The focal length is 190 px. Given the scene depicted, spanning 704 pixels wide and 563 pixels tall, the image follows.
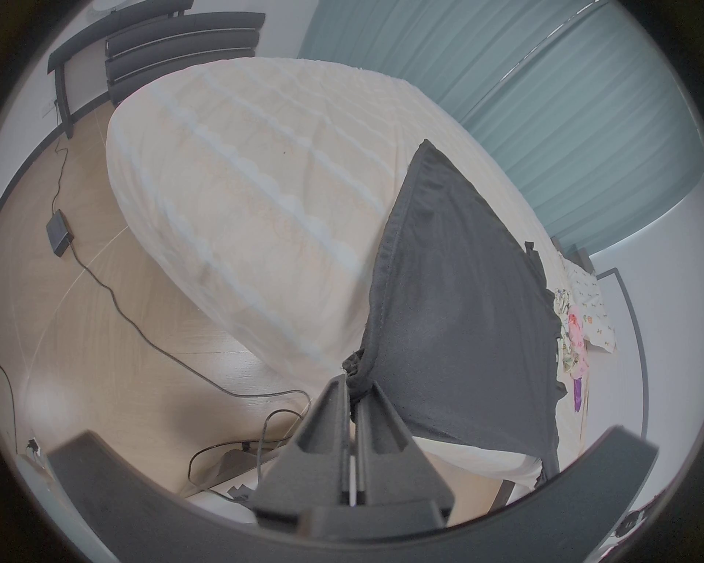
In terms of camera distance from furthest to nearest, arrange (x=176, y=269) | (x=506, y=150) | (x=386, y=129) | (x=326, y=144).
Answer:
(x=506, y=150) > (x=386, y=129) > (x=326, y=144) > (x=176, y=269)

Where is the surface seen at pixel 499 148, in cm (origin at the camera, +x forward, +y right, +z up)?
(102.8, 112.7, 101.5)

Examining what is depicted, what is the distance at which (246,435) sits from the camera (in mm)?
370

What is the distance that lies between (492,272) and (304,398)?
531mm

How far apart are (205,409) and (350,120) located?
69.3 centimetres

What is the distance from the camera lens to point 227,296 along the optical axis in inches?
5.63

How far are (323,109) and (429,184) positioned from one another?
201mm

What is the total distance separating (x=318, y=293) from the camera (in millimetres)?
135

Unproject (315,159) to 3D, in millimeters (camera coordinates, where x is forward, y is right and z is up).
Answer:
(176, -38, 127)

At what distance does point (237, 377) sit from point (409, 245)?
1.672 ft

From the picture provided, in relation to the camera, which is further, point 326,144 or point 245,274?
point 326,144

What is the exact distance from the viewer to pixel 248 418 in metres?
0.39

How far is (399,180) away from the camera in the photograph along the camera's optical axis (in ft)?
0.73

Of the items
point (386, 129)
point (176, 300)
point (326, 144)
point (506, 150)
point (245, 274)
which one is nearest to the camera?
point (245, 274)

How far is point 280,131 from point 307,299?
193 mm

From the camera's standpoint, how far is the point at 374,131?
26.2 cm

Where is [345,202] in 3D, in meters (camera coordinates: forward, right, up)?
(0.171, -0.006, 0.075)

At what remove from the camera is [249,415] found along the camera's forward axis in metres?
0.40

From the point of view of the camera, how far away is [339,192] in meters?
0.17

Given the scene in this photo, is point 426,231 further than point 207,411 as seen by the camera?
No

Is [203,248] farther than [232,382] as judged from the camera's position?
No

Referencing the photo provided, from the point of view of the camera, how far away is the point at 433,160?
0.28 m

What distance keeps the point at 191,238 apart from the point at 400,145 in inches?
12.58
